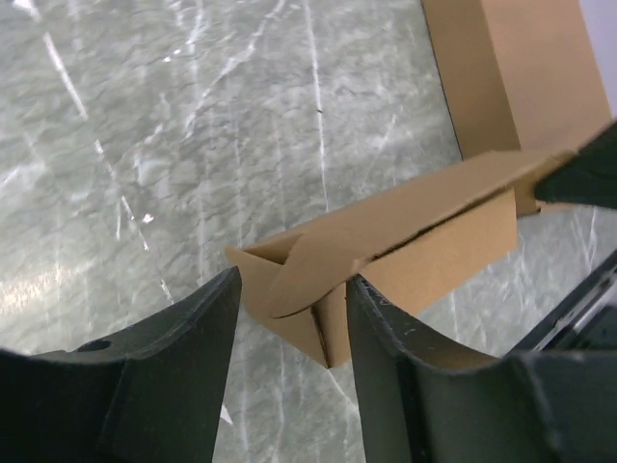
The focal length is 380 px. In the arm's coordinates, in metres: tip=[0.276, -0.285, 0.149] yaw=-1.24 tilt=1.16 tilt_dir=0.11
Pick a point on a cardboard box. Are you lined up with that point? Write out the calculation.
Cardboard box: at (522, 79)
Where the gripper would land if lowered vertically: (214, 297)
Offset right in the image ≈ 0.261 m
Offset up in the image ≈ 0.213 m
Image right, in the arm's axes = (cos(yaw), sin(yaw)) = (cos(-1.24), sin(-1.24)) = (0.325, -0.946)
Image up, in the arm's axes = (-sin(yaw), cos(yaw)) = (0.946, 0.325)
Move = offset right × image right + offset up × image up = 0.261 × (0.325, -0.946) + 0.213 × (0.946, 0.325) = (0.286, -0.178) m
New position = tip + move = (0.276, -0.285) + (0.286, -0.178) = (0.562, -0.463) m
Distance to move = √(0.286² + (-0.178)²) = 0.337 m
Lined up (within 0.02 m)? 0.337 ≥ 0.02, so no
